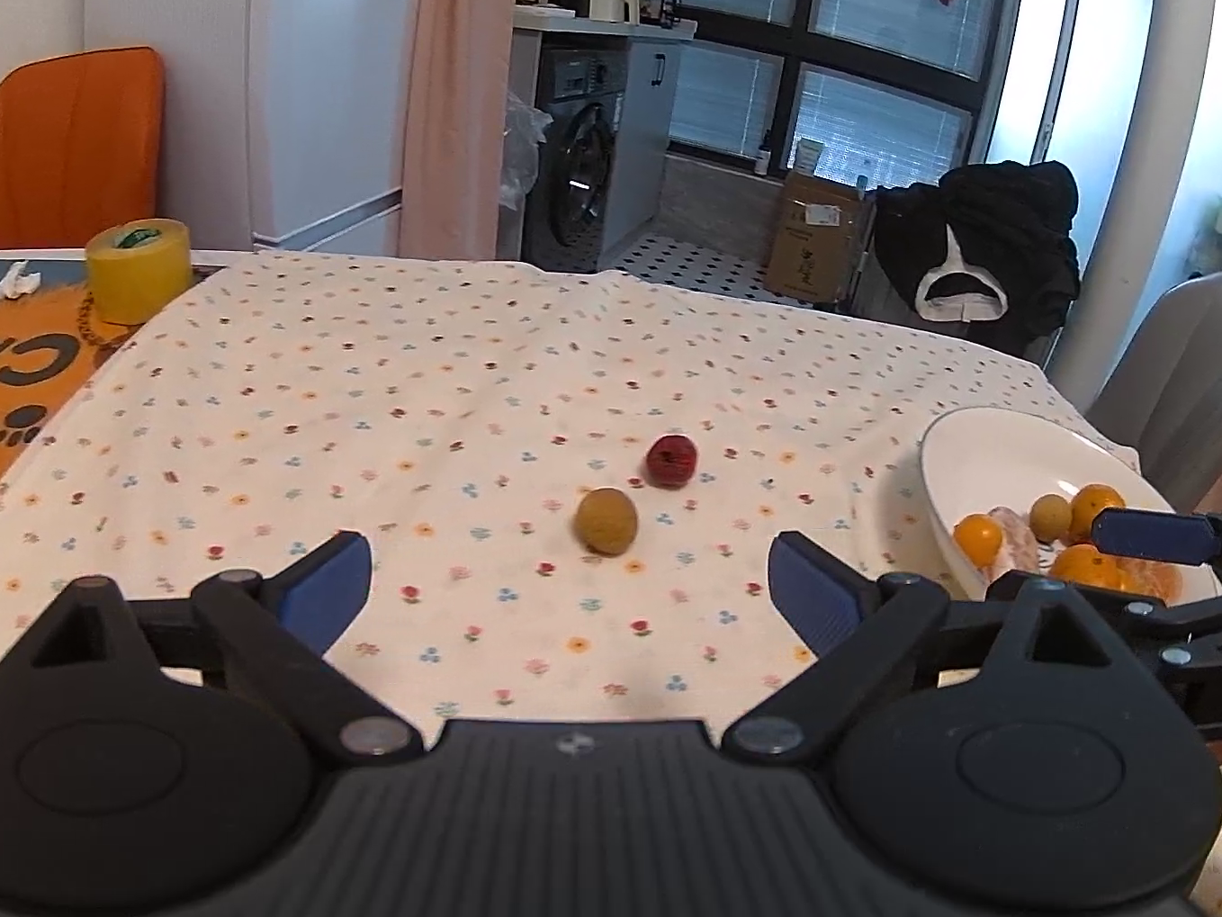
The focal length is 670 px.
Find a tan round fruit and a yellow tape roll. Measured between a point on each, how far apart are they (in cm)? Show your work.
Tan round fruit: pixel (607, 520), depth ≈ 26.7 cm
Yellow tape roll: pixel (137, 271), depth ≈ 37.0 cm
Offset across the image ≈ 32.7 cm
Depth offset = 37.0 − 26.7 = 10.3 cm
Distance = √(offset across the image² + depth offset²) = √(32.7² + 10.3²) = 34.3 cm
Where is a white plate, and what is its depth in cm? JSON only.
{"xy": [976, 464], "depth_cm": 32.5}
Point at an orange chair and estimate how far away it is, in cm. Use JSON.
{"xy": [72, 140], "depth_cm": 76.4}
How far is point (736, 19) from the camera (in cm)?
241.0
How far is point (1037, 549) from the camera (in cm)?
27.7
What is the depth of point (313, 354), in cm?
37.5
